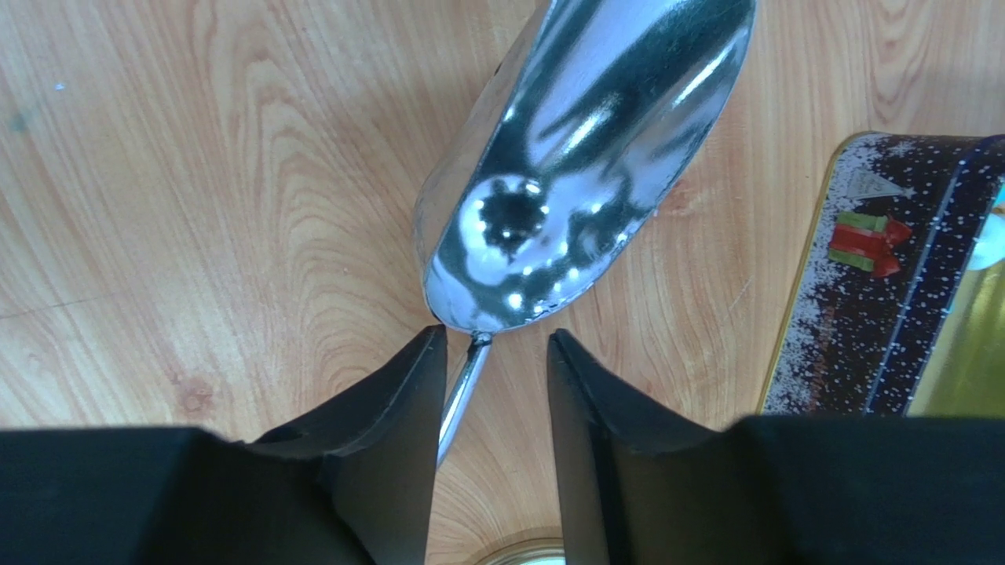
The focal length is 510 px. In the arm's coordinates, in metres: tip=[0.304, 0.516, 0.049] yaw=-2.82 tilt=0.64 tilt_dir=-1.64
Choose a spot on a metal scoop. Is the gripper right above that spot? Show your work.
Metal scoop: at (601, 100)
Going straight down, the gripper lands at: (474, 309)
Gap right in the image ≈ 0.015 m
Gap up in the image ≈ 0.065 m
Image right, in the arm's axes = (cos(yaw), sin(yaw)) = (cos(-2.82), sin(-2.82)) = (-0.949, -0.316)
Image up, in the arm's axes = (-sin(yaw), cos(yaw)) = (0.316, -0.949)
Move = gap right * image right + gap up * image up = 0.015 * (-0.949, -0.316) + 0.065 * (0.316, -0.949) = (0.006, -0.066) m
Target = tip + move = (0.304, 0.516) + (0.006, -0.066) = (0.310, 0.450) m
Length of the move = sqrt(0.006^2 + (-0.066)^2) = 0.066 m
Lined up (within 0.02 m)? 0.066 >= 0.02, so no
